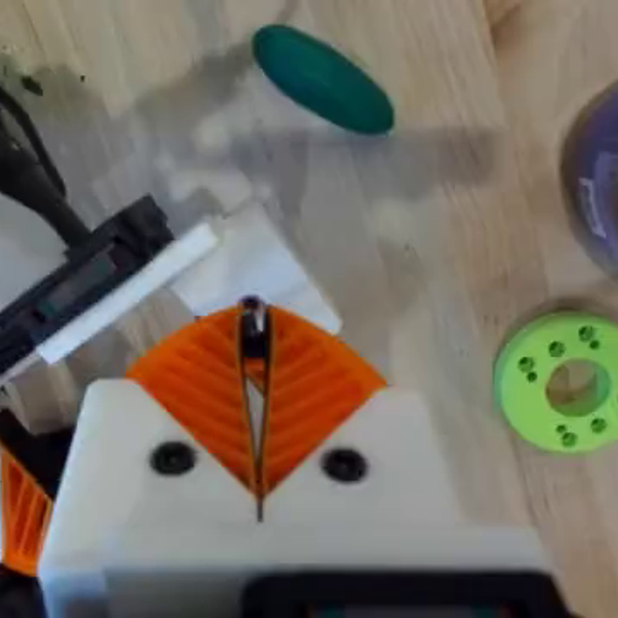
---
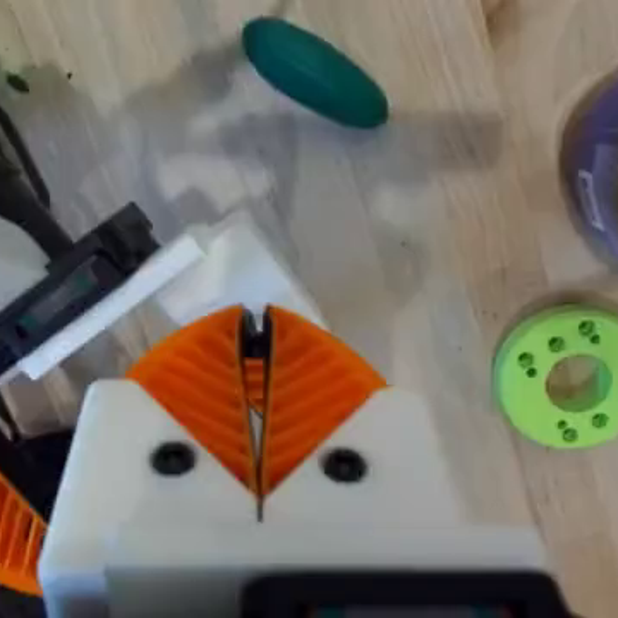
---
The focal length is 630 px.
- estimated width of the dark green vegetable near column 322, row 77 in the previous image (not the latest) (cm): 3.4
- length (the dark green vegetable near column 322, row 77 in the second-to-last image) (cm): 9.2
